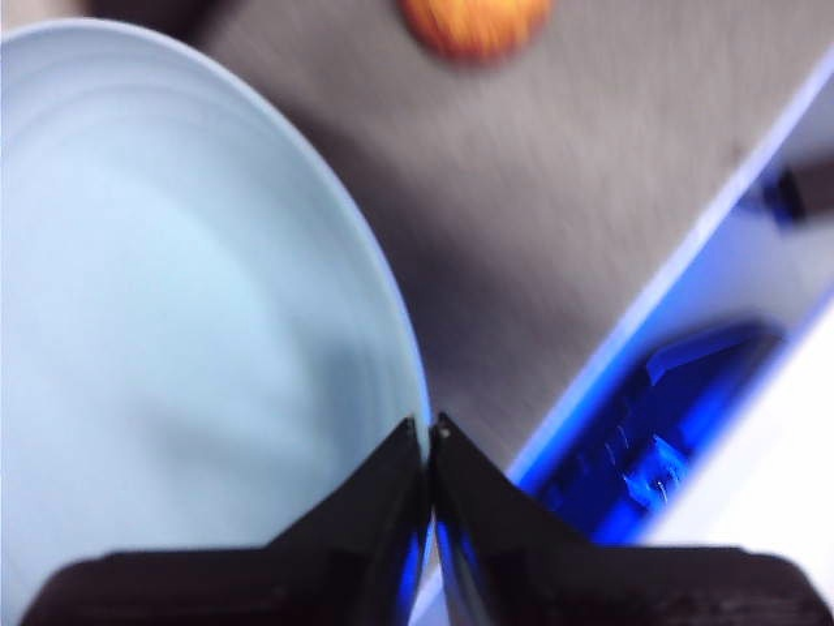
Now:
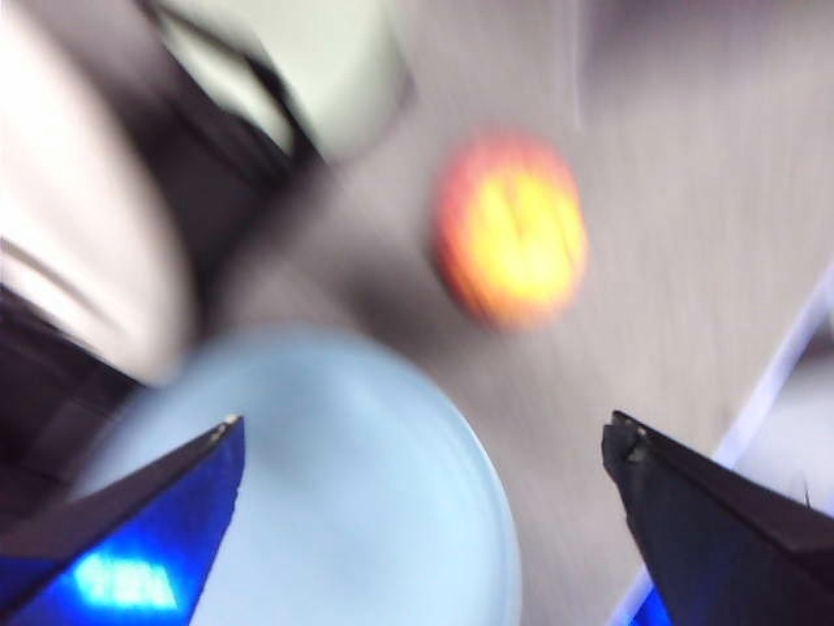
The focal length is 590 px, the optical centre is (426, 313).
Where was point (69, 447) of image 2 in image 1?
hidden
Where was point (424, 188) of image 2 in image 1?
out of view
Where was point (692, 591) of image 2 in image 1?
on the gripper
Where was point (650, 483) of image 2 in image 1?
on the gripper
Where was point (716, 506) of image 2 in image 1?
on the gripper
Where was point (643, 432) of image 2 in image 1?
on the gripper
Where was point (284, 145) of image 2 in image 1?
out of view
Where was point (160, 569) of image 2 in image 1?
on the gripper
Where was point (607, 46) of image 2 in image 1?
out of view
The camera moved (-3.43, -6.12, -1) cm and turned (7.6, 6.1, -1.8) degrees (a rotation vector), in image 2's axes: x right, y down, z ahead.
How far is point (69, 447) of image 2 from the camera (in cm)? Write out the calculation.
In image 1: hidden, so can't triangulate
Depth by eye ≈ 30.2 cm
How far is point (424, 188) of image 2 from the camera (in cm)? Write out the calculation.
In image 1: out of view, so can't triangulate
Depth by eye ≈ 32.7 cm
